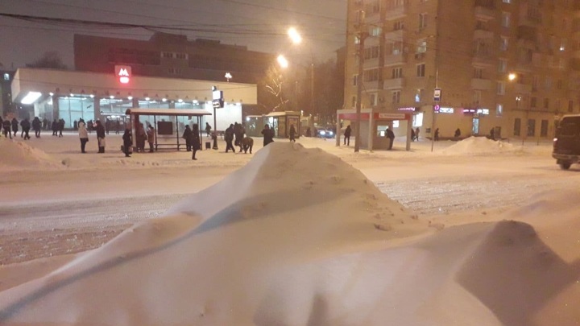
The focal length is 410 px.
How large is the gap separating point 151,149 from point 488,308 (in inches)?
856

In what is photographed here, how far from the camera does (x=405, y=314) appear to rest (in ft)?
9.47

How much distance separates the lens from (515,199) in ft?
33.2

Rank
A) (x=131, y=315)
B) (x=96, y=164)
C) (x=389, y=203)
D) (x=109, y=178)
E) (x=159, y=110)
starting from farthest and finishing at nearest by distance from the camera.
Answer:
(x=159, y=110), (x=96, y=164), (x=109, y=178), (x=389, y=203), (x=131, y=315)

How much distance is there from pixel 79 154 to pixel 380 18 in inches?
1747

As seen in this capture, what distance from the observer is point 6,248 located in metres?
6.01

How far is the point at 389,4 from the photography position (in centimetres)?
5312

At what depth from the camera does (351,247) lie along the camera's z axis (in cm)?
396

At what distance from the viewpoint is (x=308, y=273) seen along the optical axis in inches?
138

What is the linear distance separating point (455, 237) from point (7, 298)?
4.12 meters

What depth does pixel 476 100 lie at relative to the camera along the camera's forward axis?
50781 millimetres

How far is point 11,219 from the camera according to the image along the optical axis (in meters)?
7.82

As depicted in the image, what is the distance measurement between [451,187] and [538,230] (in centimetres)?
846

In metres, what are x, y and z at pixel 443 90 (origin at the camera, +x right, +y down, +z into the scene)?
(18.13, -8.56, 48.25)

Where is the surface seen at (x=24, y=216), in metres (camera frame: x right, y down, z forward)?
(-5.20, 1.06, 8.01)

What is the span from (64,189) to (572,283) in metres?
11.6

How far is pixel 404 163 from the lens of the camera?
19.3 m

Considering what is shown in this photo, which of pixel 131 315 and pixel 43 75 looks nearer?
pixel 131 315

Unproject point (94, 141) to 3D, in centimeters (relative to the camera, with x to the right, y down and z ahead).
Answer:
(-1435, -160, 3002)

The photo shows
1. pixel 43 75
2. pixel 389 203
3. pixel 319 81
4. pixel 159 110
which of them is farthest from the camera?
pixel 319 81

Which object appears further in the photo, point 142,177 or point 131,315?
point 142,177

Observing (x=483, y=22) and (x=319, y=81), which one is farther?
(x=319, y=81)

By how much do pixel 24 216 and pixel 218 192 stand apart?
514 centimetres
